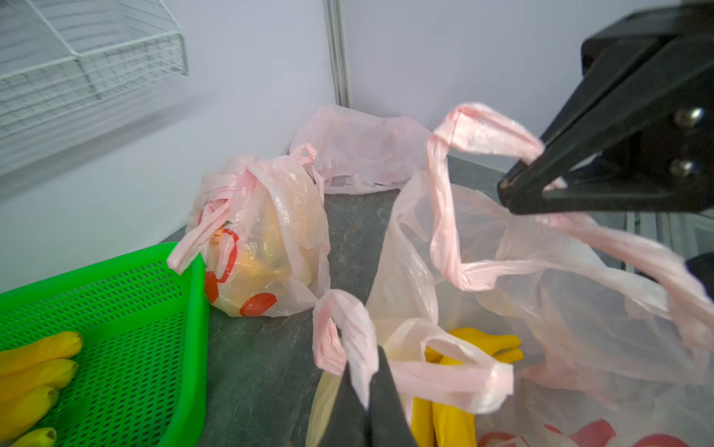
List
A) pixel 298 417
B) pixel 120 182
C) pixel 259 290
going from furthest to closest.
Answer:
pixel 120 182 → pixel 259 290 → pixel 298 417

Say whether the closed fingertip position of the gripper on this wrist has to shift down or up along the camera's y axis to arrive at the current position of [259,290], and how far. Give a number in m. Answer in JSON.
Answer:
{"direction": "down", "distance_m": 0.039}

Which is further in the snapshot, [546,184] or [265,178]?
[265,178]

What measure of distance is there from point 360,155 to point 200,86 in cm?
35.0

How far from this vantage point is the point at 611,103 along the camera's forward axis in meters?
0.093

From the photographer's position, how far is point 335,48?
2.329 feet

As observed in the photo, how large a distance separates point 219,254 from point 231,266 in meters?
0.021

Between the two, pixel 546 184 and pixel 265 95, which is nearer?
pixel 546 184

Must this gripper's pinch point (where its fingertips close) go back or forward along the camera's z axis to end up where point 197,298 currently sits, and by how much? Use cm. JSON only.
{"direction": "forward", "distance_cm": 20.5}

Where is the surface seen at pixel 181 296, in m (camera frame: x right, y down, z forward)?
(-0.277, 0.110, 0.389)

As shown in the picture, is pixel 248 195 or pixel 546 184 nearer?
pixel 546 184

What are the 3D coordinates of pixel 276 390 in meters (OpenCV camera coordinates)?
(-0.104, 0.199, 0.313)

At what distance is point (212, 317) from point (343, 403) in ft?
1.308

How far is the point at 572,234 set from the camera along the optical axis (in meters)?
0.115

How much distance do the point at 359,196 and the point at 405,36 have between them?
1.269ft

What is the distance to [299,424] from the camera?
0.290 metres

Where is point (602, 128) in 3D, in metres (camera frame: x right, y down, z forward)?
(0.088, -0.031, 0.090)

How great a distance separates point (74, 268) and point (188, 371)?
0.377 meters

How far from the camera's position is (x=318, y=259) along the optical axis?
363mm

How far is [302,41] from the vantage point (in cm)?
63.2

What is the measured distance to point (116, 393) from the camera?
32.1 centimetres

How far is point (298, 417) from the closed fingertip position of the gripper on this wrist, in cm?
26.8

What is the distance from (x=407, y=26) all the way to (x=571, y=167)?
637 mm

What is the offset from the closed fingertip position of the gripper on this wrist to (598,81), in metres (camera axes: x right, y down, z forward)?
(0.098, -0.104, 0.007)

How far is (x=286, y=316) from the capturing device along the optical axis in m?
0.376

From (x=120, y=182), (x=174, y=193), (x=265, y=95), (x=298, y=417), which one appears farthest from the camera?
(x=265, y=95)

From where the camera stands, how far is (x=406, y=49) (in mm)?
617
